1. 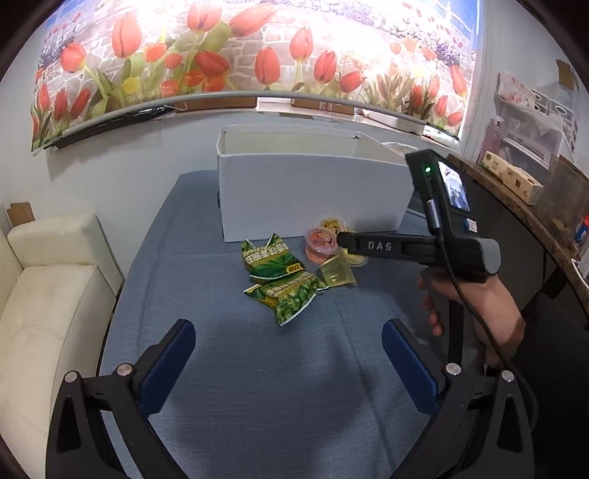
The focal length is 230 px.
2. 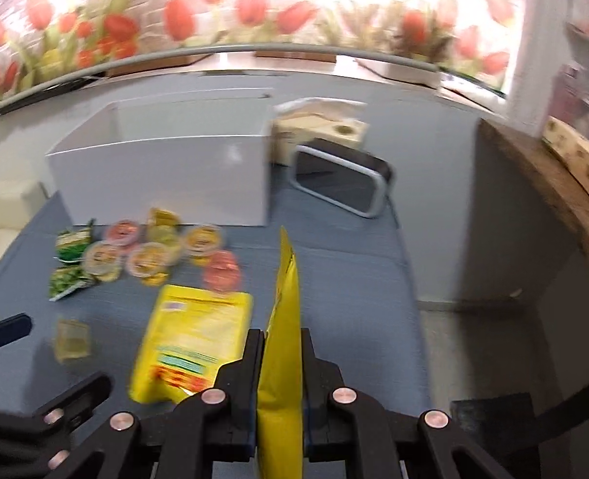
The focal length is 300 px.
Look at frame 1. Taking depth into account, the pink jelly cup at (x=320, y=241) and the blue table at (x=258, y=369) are one hundred fifty-eight millimetres apart.
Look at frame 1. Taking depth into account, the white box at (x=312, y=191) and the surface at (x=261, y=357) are one hundred ninety-eight millimetres apart.
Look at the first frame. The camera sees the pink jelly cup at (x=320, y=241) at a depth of two hundred sixty-seven millimetres.
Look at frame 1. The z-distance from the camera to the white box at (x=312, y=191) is two hundred seventy-three millimetres.
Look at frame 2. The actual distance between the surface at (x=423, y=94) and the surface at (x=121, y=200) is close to six hundred millimetres.
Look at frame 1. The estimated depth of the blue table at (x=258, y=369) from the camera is one hundred seventy-seven millimetres.
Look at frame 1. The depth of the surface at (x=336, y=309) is two hundred thirty-three millimetres.
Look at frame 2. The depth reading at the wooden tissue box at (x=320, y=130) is four hundred twenty-four millimetres.
